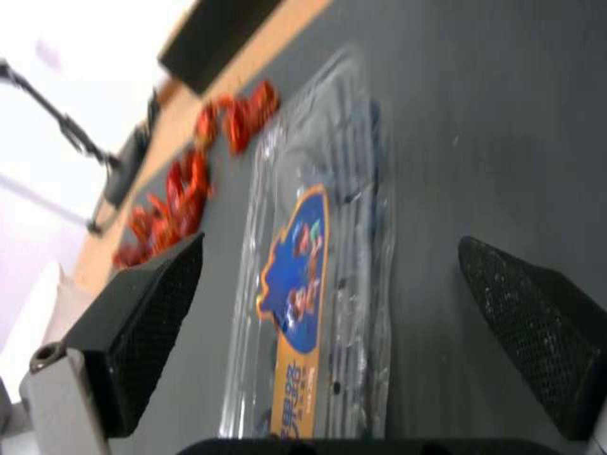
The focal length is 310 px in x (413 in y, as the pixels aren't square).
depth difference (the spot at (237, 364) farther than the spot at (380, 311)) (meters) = 0.06
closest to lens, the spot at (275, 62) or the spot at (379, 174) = spot at (379, 174)
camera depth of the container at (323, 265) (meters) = 0.19
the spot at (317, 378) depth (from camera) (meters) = 0.17
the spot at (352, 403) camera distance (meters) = 0.16
